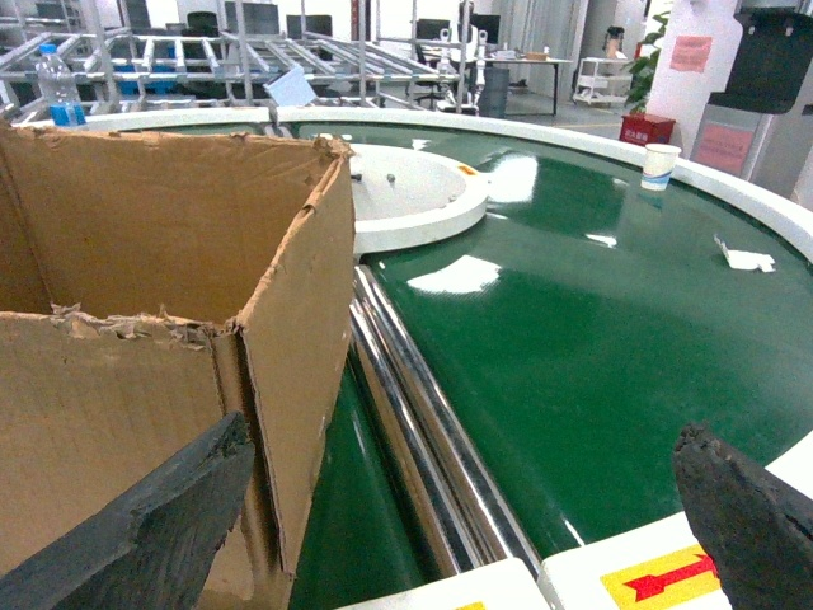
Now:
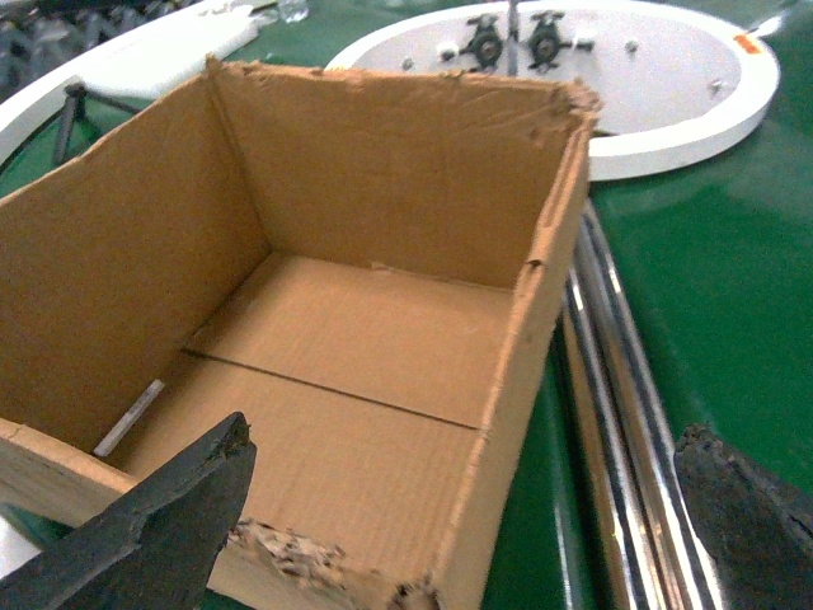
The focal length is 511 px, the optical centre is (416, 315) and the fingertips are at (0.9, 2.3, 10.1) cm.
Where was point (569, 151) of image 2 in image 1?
[332, 168]
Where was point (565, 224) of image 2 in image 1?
[333, 195]
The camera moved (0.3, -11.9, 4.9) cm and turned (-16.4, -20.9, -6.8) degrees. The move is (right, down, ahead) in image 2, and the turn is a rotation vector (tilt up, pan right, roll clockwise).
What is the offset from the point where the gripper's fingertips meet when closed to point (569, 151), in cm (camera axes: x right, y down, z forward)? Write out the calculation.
In image 1: (332, 168)
Lens distortion: small
Corrected for the turn = (332, 168) rotated by (16.4, 20.9, 6.8) degrees = (554, -13)
Disparity in y = -13 - 151 = -164 px
Pixels from centre = -13 - 315 = -328 px
Depth = (focal length * move down - pixels from centre * move ahead) / disparity = (511 * (-11.9) - (-328) * 4.9) / (-164) = (-6080.9 - (-1607.2)) / (-164) = -4473.7 / (-164) = 27.3 cm
Right of the camera = (x - centre x) * depth / focal length = (569 - 416) * 27.3 / 511 = 8.2 cm
Down from the camera = (y - centre y) * depth / focal length = (151 - 315) * 27.3 / 511 = -8.8 cm
From the fingertips = (right, down, depth) - fingertips = (8.2, -8.8, 27.3) - (0.9, 2.3, 10.1) = (7.3, -11.1, 17.2) cm
Is that point where the fingertips would close? no
